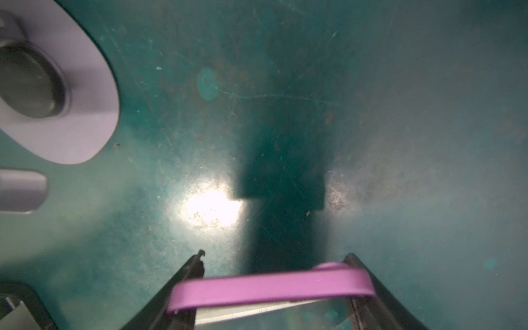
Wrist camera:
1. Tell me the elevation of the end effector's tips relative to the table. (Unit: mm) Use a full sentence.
To bring its tips level with the table, the hand must descend 30 mm.
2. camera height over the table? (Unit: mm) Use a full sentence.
The camera is 101 mm above the table.
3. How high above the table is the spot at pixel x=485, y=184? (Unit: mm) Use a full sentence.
Measured up from the table, the spot at pixel x=485, y=184 is at 0 mm.
